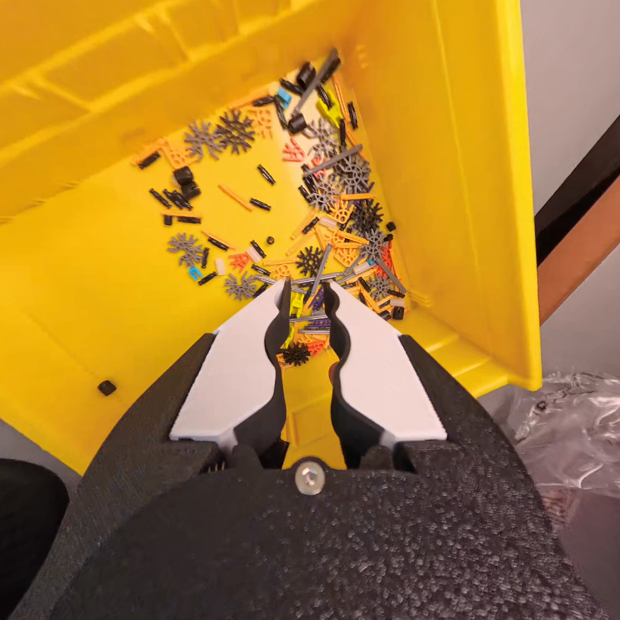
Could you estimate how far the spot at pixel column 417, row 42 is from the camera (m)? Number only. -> 0.106
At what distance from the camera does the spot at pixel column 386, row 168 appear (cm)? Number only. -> 16.7
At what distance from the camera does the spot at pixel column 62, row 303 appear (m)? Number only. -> 0.183
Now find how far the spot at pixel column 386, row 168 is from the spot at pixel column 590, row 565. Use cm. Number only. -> 57.8
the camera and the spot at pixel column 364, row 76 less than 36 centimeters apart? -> yes
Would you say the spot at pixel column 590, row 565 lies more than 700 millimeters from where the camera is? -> no
